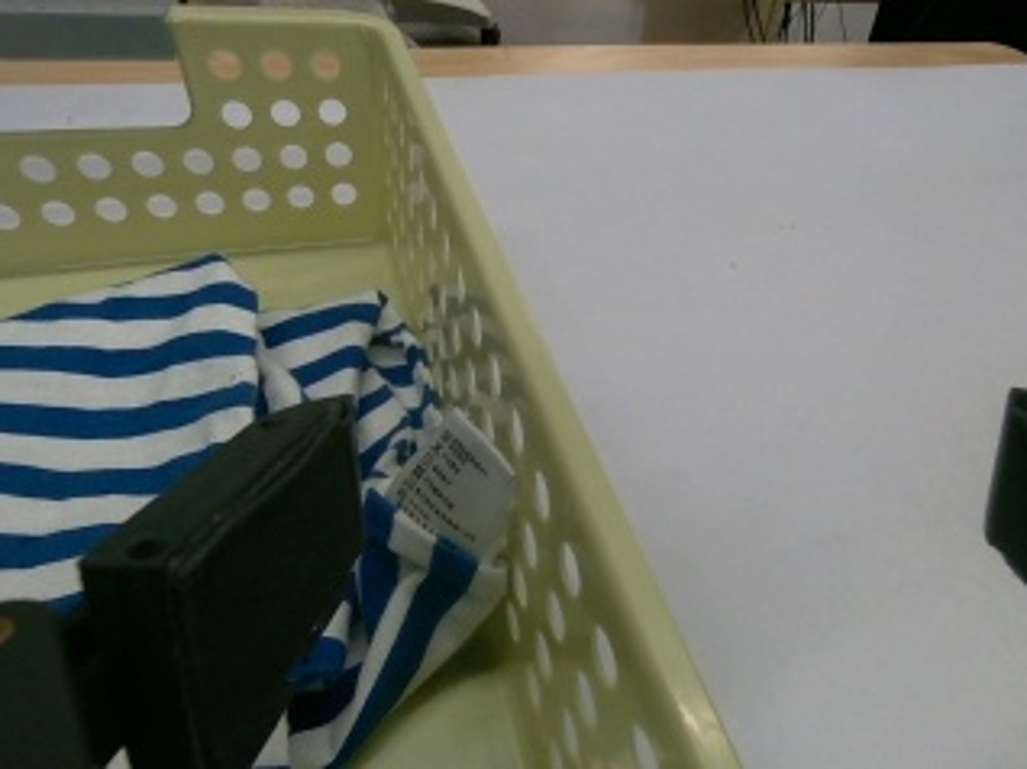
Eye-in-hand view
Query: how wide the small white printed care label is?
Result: around 24 mm
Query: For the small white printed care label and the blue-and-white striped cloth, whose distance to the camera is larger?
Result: the blue-and-white striped cloth
